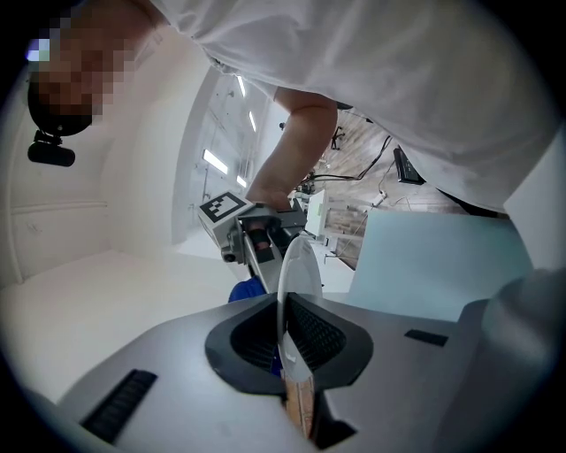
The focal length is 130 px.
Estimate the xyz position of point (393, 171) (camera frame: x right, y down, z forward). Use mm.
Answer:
(1368, -705, 1309)

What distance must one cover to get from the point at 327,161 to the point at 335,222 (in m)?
1.890

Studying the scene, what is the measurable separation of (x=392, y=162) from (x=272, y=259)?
202.3 centimetres

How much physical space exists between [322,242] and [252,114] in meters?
5.047

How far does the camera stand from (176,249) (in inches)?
33.41

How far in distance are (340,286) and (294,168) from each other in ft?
3.274

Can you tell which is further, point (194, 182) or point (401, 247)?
point (194, 182)

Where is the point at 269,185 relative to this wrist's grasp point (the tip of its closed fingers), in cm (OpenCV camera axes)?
(-3.2, -12.9, 11.9)

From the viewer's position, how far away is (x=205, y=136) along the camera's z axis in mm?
2309

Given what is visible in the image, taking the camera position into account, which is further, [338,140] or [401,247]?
[338,140]

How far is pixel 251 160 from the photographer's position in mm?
4405

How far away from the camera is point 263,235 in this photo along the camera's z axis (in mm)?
181

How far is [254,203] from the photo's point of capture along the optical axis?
19.6 centimetres

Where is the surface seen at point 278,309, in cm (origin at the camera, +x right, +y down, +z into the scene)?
(-0.4, 6.4, 9.5)

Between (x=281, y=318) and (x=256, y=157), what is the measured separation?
5060mm

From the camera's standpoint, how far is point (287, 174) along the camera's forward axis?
0.231m

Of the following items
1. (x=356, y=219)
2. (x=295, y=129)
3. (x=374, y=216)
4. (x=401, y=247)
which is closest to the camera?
(x=295, y=129)

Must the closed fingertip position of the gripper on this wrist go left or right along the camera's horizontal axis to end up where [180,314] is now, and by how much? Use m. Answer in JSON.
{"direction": "left", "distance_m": 0.549}

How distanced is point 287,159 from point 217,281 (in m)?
0.917

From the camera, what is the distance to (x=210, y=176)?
2.788 m

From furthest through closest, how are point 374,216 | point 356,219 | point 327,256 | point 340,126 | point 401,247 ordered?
point 340,126 → point 356,219 → point 327,256 → point 374,216 → point 401,247

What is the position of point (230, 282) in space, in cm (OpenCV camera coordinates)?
(-36.4, 38.0, 84.8)

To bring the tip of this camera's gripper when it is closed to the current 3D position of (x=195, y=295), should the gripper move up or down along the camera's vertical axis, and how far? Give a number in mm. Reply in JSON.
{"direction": "down", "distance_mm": 378}

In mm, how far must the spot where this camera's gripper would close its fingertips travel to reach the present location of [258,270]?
55

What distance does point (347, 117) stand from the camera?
8.049 feet

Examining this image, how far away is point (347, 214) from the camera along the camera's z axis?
2271 mm
